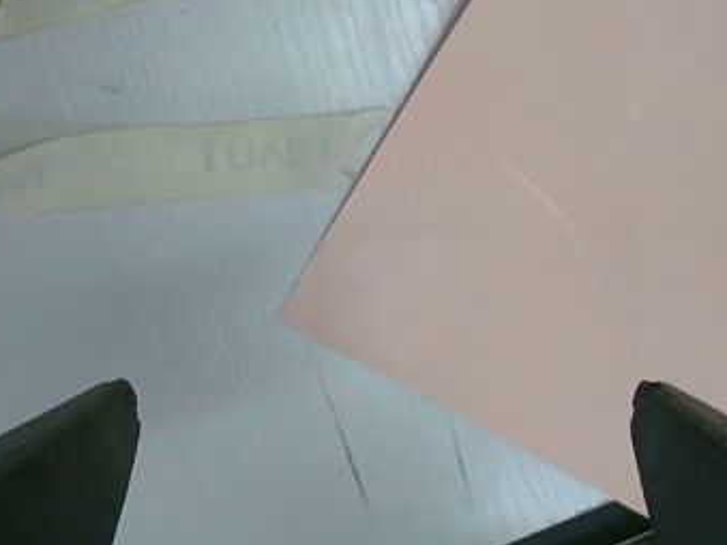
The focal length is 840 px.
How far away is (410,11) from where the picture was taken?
0.912ft

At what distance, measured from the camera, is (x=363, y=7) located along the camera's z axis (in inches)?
10.79

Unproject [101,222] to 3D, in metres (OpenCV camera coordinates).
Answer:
(-0.084, -0.016, 0.273)

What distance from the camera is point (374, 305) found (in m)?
0.300

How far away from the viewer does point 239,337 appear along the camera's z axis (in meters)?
0.293

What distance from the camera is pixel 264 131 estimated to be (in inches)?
10.90

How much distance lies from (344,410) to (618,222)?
12.4 cm

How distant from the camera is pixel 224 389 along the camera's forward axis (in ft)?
0.971

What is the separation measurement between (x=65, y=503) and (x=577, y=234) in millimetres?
233

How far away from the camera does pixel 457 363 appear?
1.028ft

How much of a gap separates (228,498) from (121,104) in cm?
14.4

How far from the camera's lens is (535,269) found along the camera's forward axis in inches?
12.21

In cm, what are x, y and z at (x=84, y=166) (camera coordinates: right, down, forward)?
(-8.7, -3.3, 26.7)

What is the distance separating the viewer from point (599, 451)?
0.337 metres

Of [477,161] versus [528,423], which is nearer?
[477,161]

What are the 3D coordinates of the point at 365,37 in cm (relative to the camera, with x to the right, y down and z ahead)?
(0.1, -7.6, 27.7)

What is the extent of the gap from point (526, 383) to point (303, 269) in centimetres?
9.9

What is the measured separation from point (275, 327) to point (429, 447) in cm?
7.8

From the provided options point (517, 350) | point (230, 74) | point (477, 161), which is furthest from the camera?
point (517, 350)

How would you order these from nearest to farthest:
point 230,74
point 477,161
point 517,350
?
point 230,74, point 477,161, point 517,350

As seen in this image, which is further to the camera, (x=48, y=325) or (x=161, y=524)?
(x=161, y=524)

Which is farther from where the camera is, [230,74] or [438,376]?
[438,376]

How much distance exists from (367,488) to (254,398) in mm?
59
